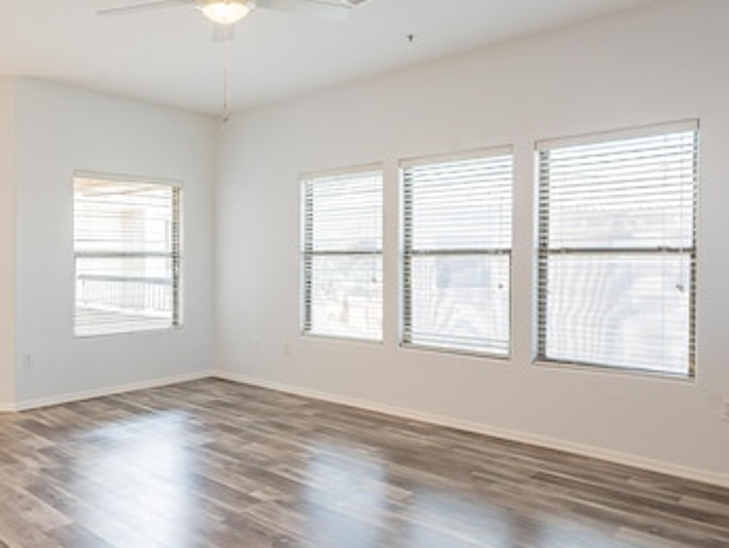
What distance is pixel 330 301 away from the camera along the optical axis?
19.0 ft

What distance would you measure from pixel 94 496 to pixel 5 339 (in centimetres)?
238

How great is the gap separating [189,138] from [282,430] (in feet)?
10.9

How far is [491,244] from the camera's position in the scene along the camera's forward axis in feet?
16.0

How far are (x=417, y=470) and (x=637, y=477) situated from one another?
130 centimetres

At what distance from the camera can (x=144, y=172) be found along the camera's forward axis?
577cm

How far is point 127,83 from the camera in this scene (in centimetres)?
510

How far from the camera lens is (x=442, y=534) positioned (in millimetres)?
3023

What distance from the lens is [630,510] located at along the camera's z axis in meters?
3.50

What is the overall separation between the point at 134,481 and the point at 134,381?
251cm

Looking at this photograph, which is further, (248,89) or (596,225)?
(248,89)

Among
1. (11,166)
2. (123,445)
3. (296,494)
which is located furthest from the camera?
(11,166)

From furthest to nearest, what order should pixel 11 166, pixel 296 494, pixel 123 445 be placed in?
1. pixel 11 166
2. pixel 123 445
3. pixel 296 494

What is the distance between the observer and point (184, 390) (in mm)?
5798

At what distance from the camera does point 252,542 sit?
2.78 metres

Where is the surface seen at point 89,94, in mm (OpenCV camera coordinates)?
(-2579, -1691, 5270)

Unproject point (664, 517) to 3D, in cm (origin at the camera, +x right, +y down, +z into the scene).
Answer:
(149, 124, 345)

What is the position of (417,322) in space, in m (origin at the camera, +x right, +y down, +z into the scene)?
(0.40, 0.41, 5.28)

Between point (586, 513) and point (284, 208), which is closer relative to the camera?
point (586, 513)

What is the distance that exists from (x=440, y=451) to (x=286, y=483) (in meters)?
1.23

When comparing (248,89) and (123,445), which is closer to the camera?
(123,445)

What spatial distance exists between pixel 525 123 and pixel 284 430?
114 inches

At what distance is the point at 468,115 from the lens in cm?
488
